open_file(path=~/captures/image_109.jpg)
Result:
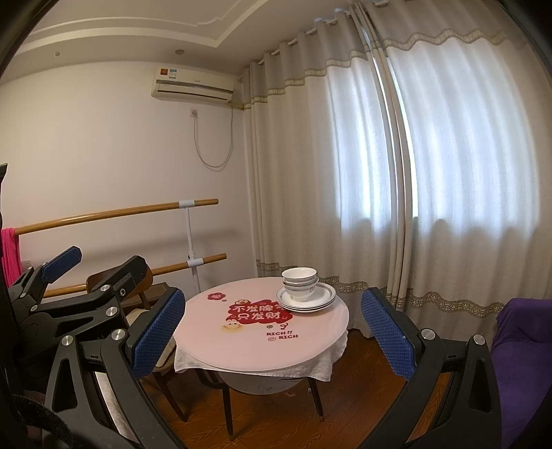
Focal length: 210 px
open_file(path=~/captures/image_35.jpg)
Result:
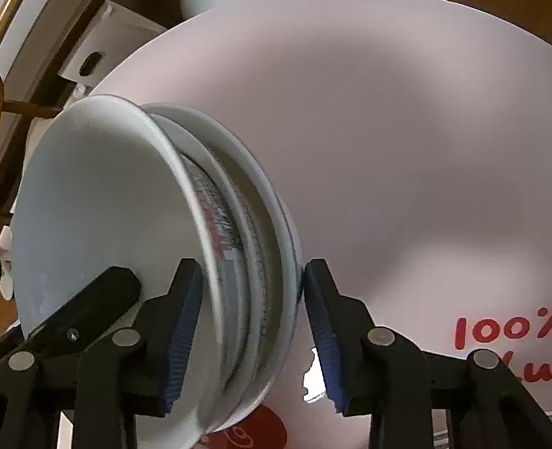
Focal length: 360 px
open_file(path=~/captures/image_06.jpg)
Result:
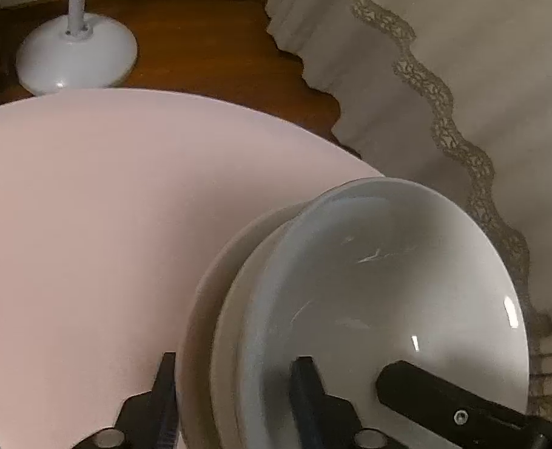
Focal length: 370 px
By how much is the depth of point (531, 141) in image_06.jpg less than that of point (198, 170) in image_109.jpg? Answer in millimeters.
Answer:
1192 mm.
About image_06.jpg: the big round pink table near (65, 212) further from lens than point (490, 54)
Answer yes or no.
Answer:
No.
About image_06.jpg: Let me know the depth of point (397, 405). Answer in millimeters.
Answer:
Around 152 mm.
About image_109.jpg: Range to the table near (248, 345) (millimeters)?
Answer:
Around 525 mm.
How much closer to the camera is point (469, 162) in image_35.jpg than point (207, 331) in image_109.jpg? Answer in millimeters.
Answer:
460 mm.
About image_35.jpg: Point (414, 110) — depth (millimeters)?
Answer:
Around 141 mm.
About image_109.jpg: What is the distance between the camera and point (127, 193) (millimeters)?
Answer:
Around 1483 mm.
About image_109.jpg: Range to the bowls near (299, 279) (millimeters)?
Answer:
Around 700 mm.
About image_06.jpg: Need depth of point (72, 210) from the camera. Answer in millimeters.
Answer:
Around 188 mm.
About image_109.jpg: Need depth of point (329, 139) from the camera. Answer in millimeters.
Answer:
Around 1466 mm.
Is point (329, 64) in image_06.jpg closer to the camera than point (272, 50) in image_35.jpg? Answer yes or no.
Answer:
No.
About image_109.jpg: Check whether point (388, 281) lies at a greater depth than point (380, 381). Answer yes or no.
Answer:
Yes.
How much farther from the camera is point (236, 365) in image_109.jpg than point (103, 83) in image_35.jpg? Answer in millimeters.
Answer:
200 mm.
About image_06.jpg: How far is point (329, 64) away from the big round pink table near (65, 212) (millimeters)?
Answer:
Around 1209 mm.
